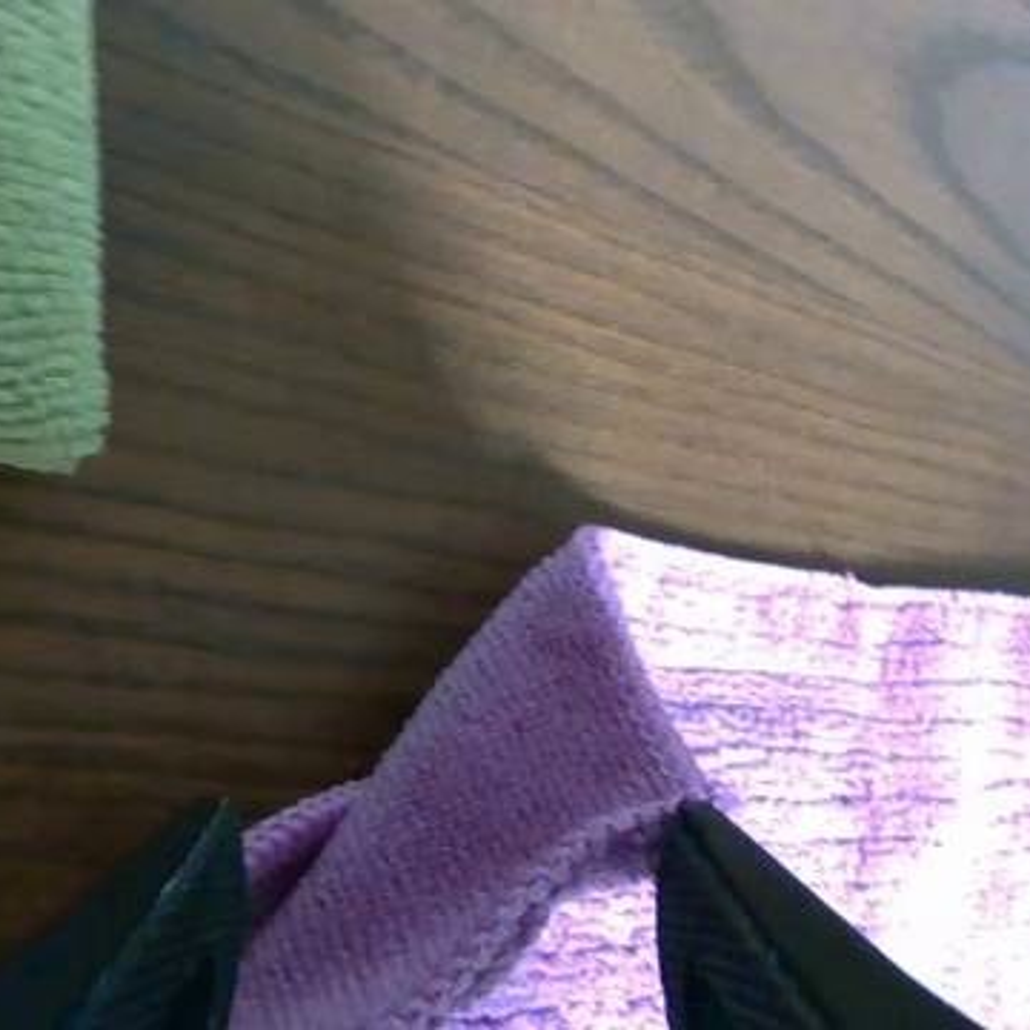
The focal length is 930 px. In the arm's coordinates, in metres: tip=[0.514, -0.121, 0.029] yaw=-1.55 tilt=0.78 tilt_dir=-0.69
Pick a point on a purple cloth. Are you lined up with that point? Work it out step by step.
Purple cloth: pixel (979, 753)
Spot straight below the gripper: (322, 802)
Offset right in the picture ≈ 0.155 m
Offset up in the picture ≈ -0.004 m
Picture right, in the arm's axes = (cos(yaw), sin(yaw)) = (cos(-1.55), sin(-1.55)) = (0.021, -1.000)
Picture up, in the arm's axes = (-sin(yaw), cos(yaw)) = (1.000, 0.021)
Move = offset right * picture right + offset up * picture up = 0.155 * (0.021, -1.000) + (-0.004) * (1.000, 0.021) = (-0.001, -0.155) m
Goal = tip + move = (0.514, -0.121) + (-0.001, -0.155) = (0.513, -0.276) m
Distance to move = sqrt((-0.001)^2 + (-0.155)^2) = 0.155 m
Lined up (within 0.02 m)? 0.155 >= 0.02, so no
